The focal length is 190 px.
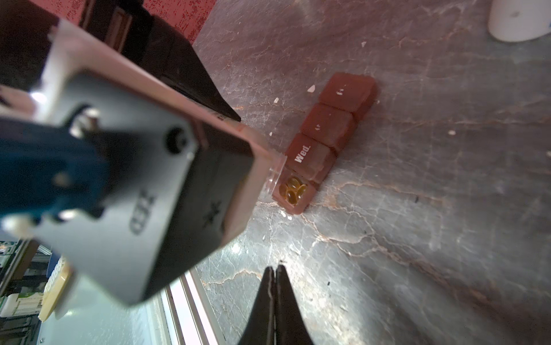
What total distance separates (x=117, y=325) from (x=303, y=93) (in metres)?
0.407

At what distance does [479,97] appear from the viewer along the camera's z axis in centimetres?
11.9

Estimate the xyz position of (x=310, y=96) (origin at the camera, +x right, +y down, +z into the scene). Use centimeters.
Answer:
(4.1, -7.1, 20.6)

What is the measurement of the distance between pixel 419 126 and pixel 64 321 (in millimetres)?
739

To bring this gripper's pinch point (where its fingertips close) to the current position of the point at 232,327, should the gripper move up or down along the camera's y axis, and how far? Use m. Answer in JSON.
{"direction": "down", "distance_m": 0.083}

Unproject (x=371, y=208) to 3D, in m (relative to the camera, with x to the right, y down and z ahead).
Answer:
(0.069, 0.027, 0.135)

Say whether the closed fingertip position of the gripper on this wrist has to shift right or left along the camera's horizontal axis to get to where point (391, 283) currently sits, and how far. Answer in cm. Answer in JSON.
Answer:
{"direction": "right", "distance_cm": 7.2}

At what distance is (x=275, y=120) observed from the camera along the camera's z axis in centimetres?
22.9

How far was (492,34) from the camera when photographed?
0.123 metres

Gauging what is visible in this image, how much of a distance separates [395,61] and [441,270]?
14.5 cm

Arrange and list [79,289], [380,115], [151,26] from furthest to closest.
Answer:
[79,289] > [380,115] > [151,26]

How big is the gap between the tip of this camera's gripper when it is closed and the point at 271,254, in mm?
82

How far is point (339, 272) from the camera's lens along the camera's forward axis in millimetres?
134

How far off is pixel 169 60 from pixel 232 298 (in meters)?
0.186

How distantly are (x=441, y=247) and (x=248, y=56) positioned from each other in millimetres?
331

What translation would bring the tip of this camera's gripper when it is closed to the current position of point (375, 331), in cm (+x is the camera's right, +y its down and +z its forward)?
(6.1, 3.9, 1.8)

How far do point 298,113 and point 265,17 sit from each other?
0.227 meters

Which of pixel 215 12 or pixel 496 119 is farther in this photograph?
pixel 215 12

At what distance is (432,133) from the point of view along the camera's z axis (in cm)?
12.7

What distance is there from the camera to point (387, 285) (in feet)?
0.382

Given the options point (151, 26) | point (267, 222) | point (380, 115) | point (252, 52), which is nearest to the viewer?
point (151, 26)

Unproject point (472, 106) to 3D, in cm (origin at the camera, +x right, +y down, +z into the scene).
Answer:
(12.4, -3.5, 11.9)

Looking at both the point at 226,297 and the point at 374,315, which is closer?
the point at 374,315

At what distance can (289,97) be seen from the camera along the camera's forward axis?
8.93 inches

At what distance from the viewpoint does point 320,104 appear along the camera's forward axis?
16.5cm

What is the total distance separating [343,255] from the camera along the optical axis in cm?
13.7

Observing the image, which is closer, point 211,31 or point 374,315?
point 374,315
